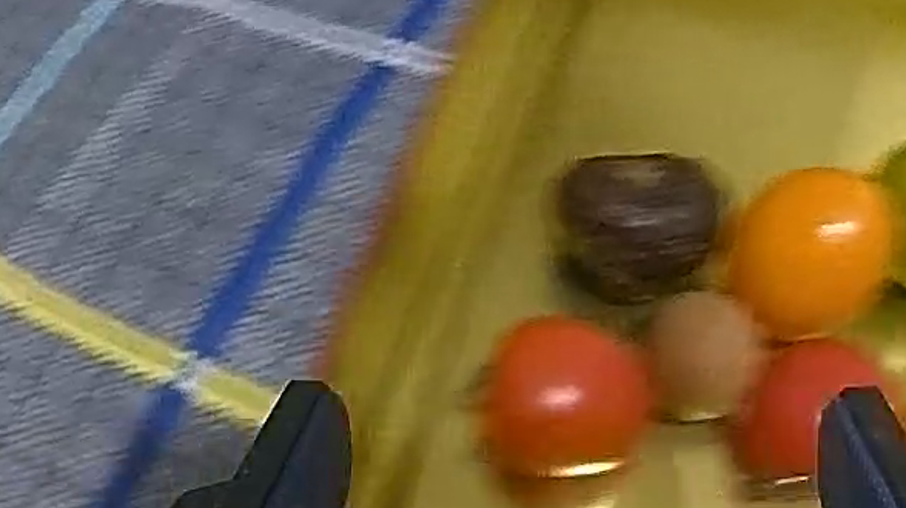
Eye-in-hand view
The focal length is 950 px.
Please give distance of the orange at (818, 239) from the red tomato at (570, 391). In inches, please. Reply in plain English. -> A string stretched from the orange at (818, 239) to the red tomato at (570, 391) would measure 2.3 in.
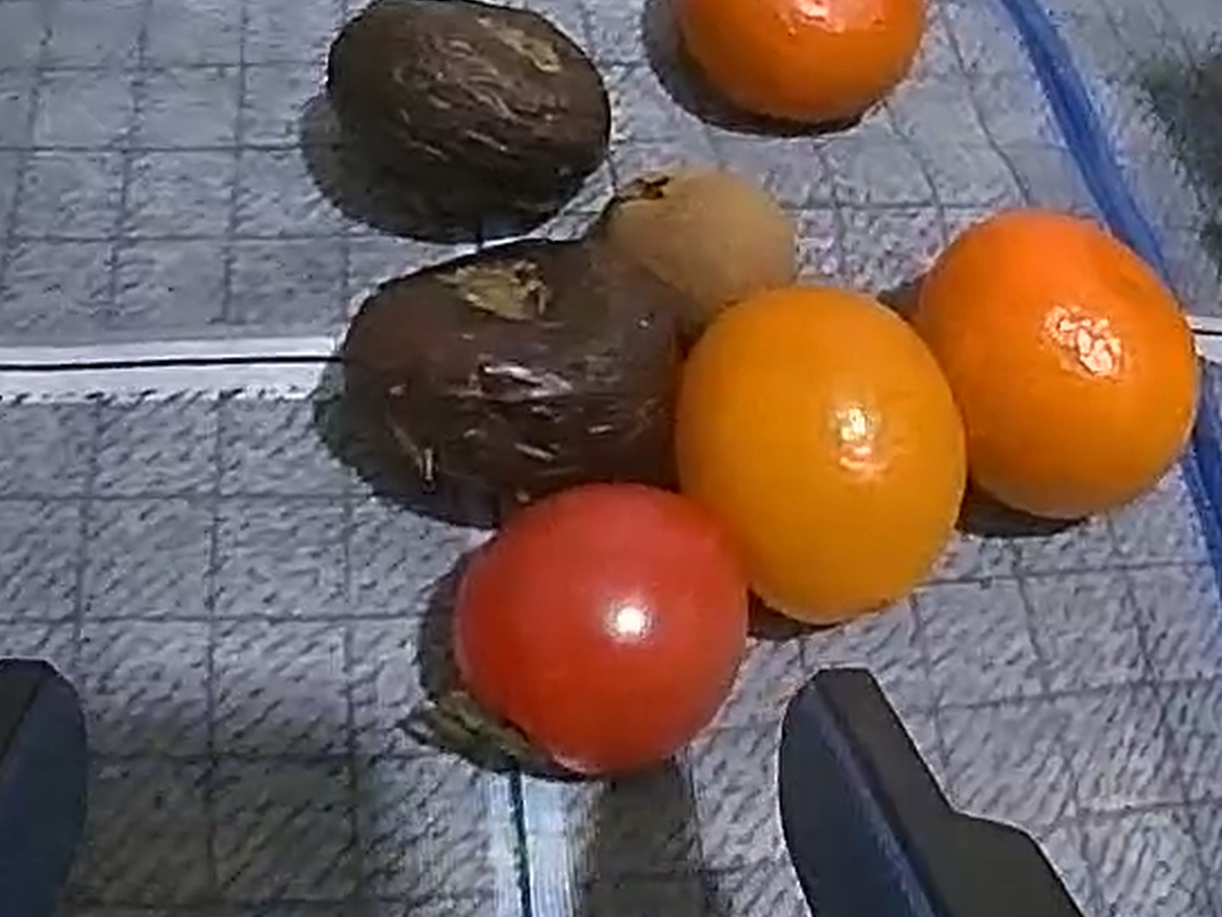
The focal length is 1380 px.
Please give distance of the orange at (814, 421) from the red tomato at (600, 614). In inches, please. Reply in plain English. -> A string stretched from the orange at (814, 421) to the red tomato at (600, 614) would measure 1.3 in.
